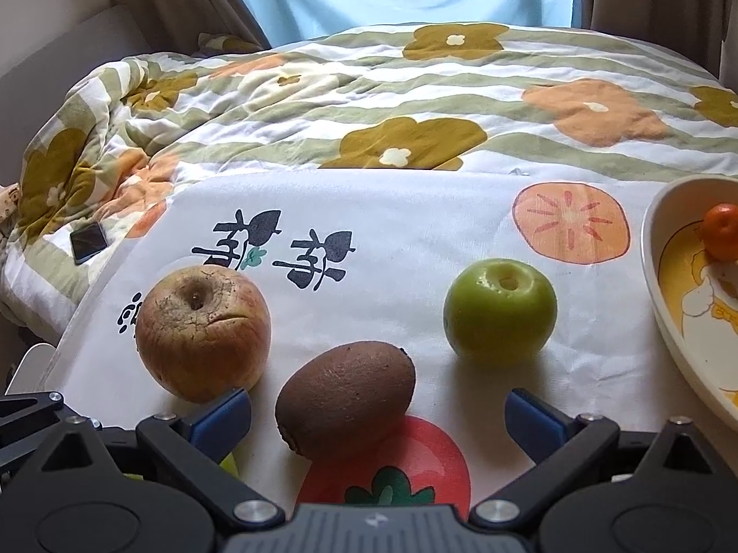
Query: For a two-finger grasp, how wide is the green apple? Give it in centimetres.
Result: 5.1 centimeters
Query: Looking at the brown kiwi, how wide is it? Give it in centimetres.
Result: 4.7 centimeters
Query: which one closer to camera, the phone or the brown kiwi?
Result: the brown kiwi
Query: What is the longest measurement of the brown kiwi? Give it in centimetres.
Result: 6.7 centimeters
